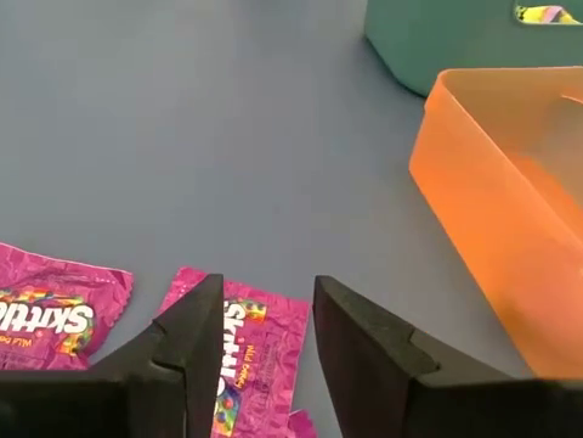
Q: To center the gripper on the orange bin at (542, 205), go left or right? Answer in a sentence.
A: In the photo, the orange bin is found to the right of the gripper.
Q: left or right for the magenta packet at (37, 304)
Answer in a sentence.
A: Aligning the TCP with the magenta packet at (37, 304) requires a shift to the left.
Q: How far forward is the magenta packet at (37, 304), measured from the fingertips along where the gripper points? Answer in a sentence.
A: Only counting the approach direction, the magenta packet at (37, 304) is forward of the fingertip plane by 6.5 cm.
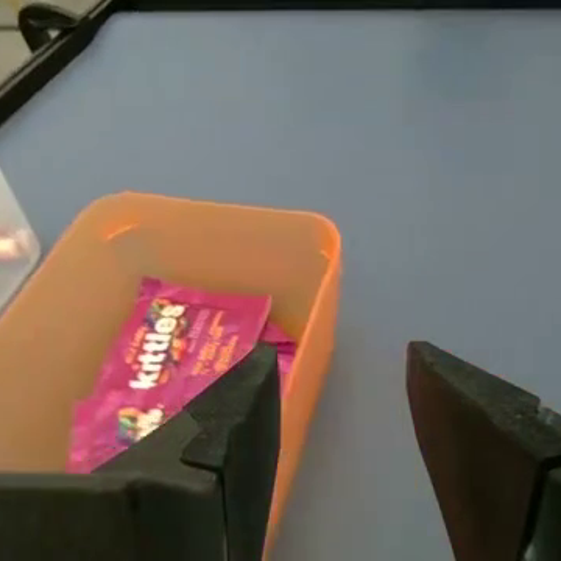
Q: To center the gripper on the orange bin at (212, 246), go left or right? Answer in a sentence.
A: In the photo, the orange bin is found to the left of the gripper.
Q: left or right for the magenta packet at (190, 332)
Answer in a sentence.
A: Aligning the TCP with the magenta packet at (190, 332) requires a shift to the left.
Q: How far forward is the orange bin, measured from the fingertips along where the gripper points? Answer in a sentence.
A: Only counting the approach direction, the orange bin is forward of the fingertip plane by 14.1 cm.
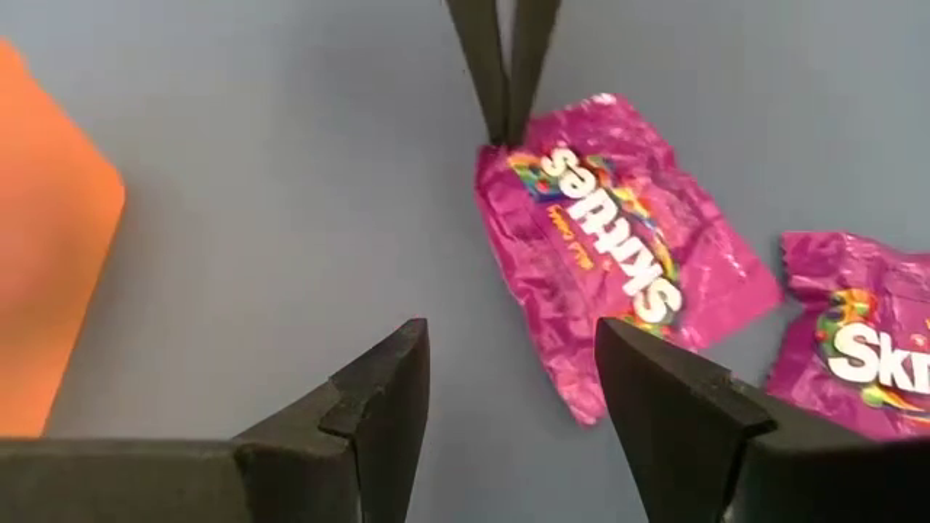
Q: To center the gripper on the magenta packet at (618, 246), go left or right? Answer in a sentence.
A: In the photo, the magenta packet at (618, 246) is found to the right of the gripper.
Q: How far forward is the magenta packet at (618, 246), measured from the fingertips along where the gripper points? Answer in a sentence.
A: Only counting the approach direction, the magenta packet at (618, 246) is forward of the fingertip plane by 3.1 cm.
